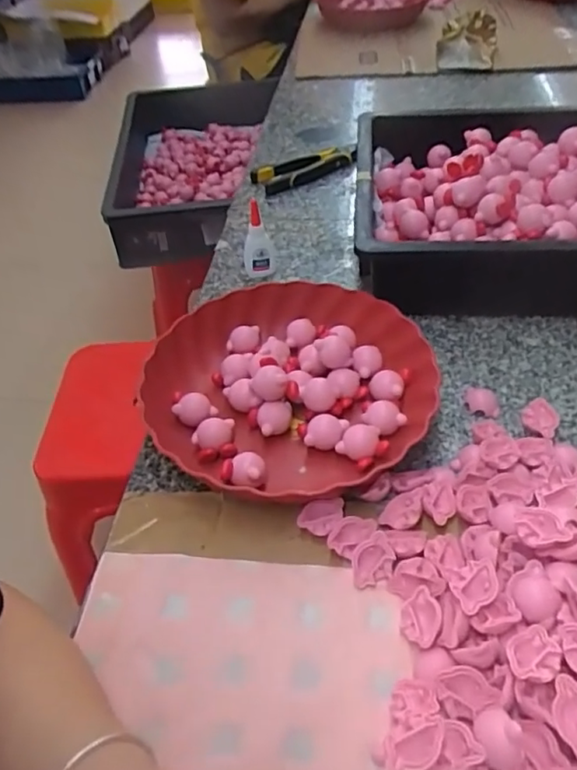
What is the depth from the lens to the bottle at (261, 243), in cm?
64.6
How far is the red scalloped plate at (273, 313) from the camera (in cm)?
51.1
